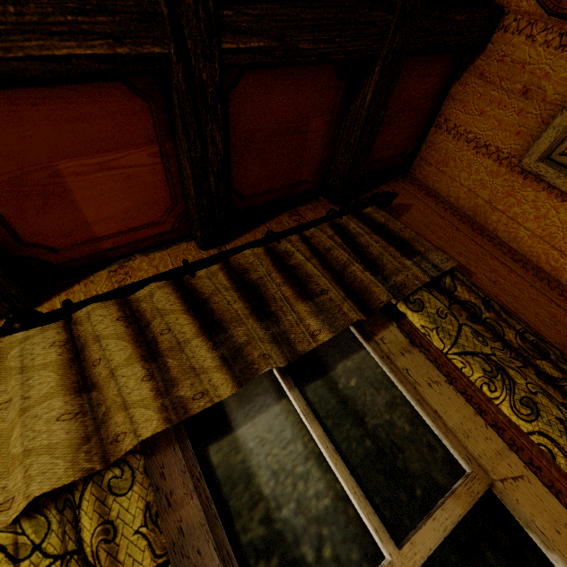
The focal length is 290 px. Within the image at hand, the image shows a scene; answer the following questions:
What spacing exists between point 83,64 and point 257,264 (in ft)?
2.43

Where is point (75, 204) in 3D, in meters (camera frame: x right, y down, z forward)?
(-0.77, -0.29, 1.06)

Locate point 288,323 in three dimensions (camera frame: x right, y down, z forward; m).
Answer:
(0.02, 0.14, 1.00)

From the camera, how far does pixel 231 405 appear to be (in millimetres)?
1061

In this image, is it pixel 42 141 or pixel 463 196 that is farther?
pixel 463 196

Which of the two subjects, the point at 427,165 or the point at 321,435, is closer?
the point at 321,435

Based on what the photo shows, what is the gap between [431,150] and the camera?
75.0 inches

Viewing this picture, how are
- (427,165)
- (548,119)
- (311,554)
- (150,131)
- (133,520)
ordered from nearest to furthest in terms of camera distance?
(133,520)
(311,554)
(150,131)
(548,119)
(427,165)

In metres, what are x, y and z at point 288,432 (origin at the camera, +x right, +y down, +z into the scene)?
(0.02, 0.54, 1.03)

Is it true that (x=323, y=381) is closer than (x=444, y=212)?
Yes

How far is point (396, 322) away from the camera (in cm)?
130

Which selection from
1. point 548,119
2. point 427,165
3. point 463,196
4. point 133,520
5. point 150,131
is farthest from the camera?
point 427,165

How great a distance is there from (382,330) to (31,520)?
3.99ft

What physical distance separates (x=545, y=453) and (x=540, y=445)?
0.19 metres

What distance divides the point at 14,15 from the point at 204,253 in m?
0.92

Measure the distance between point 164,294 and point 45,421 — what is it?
45 centimetres

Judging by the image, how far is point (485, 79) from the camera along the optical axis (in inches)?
60.2

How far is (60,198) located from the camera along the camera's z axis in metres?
1.02

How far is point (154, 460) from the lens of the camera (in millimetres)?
865

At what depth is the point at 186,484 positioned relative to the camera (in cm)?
85

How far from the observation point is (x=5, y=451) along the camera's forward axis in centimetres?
70

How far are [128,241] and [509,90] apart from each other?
202 cm

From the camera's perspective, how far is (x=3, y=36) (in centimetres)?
63
